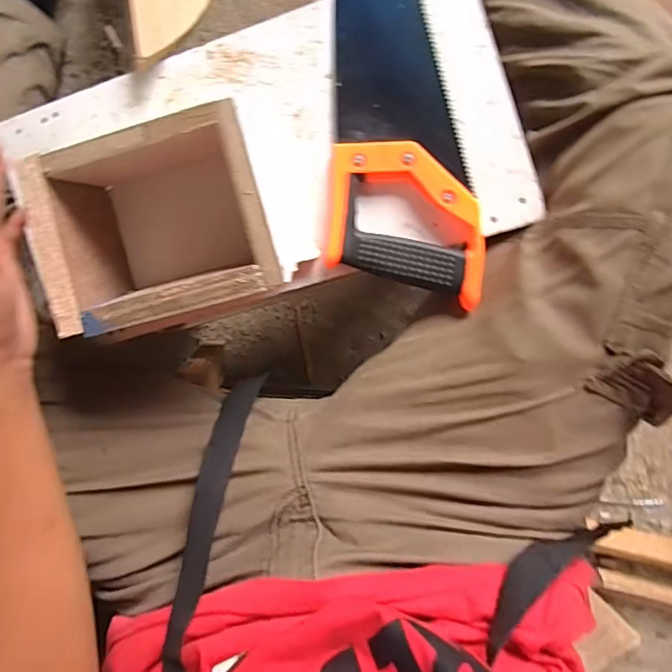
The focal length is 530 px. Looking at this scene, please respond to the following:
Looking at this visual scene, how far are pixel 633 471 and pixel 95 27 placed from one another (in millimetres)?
922

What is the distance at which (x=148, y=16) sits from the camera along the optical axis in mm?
386

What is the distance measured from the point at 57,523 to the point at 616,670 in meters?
0.839

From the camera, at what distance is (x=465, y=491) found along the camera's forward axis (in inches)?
16.53

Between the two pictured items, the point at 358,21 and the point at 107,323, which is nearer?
the point at 107,323

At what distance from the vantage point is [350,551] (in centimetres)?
38.8

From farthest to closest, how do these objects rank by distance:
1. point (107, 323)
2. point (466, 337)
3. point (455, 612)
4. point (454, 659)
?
point (466, 337)
point (455, 612)
point (107, 323)
point (454, 659)

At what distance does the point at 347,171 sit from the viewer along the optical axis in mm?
413

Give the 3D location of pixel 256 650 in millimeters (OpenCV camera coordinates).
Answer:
(-51, 177, 341)

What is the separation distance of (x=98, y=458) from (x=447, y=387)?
27.4 centimetres

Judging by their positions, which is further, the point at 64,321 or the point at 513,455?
the point at 513,455

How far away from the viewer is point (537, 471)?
0.421 m

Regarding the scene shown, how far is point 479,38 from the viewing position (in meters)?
0.401

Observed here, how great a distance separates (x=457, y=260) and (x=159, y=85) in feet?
0.948

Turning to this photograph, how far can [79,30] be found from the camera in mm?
591

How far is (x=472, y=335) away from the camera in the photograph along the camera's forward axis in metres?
0.422

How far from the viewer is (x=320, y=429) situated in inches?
17.20

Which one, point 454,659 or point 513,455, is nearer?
point 454,659

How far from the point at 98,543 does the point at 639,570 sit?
69.5cm

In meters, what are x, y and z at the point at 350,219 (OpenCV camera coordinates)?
(0.010, -0.097, 0.423)

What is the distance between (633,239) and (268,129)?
27.9 centimetres

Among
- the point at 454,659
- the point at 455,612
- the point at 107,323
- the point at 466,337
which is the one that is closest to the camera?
the point at 454,659

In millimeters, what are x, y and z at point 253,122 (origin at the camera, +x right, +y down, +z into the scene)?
(-70, -181, 415)
